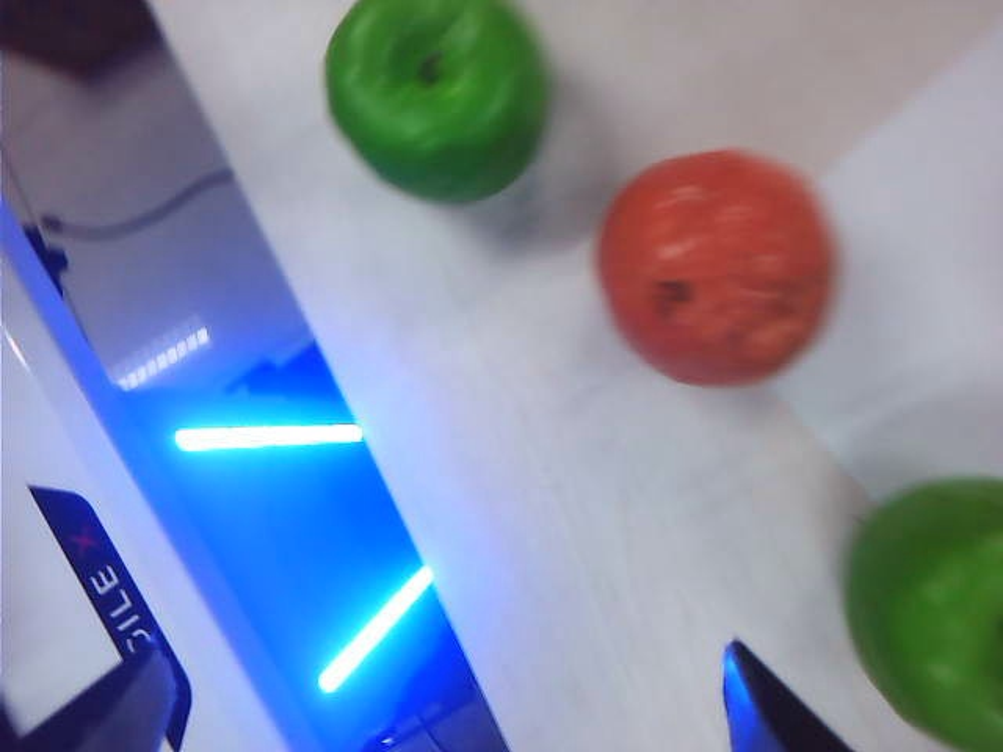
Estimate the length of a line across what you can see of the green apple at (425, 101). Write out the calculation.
Real size ≈ 7.6 cm
Edges: (329, 101), (546, 101)
Apparent size = 546 − 329 = 217 px
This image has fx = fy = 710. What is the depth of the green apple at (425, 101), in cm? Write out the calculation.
Depth = focal length × real size ÷ apparent size = 710 × 7.6 ÷ 217 = 24.9 cm
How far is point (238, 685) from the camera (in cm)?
31.6
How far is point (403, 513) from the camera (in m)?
0.311
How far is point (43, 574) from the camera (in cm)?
34.3
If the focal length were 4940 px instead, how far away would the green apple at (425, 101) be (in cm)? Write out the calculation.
Depth = focal length × real size ÷ apparent size = 4940 × 7.6 ÷ 217 = 173.0 cm
